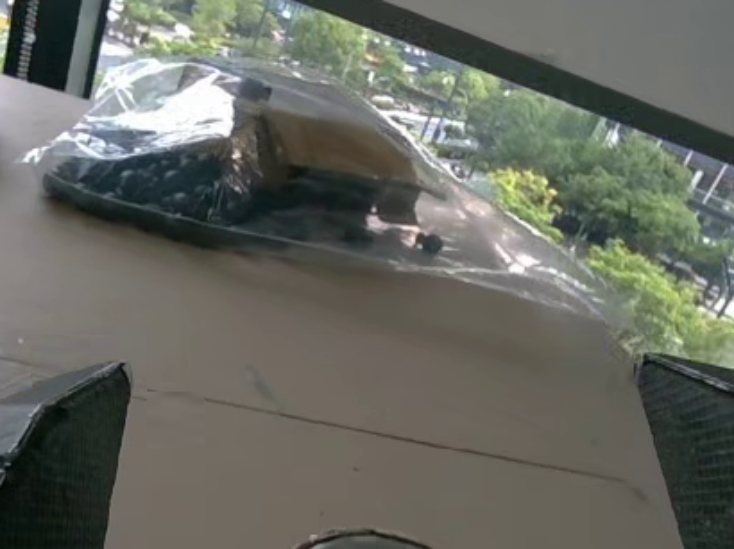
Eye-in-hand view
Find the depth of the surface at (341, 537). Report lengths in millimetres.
124
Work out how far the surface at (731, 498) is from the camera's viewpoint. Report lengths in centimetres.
8.2
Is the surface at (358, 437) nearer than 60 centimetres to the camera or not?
Yes.
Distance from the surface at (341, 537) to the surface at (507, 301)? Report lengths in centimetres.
38.4
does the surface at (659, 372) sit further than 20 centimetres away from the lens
No.
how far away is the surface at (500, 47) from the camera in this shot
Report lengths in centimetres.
72.8
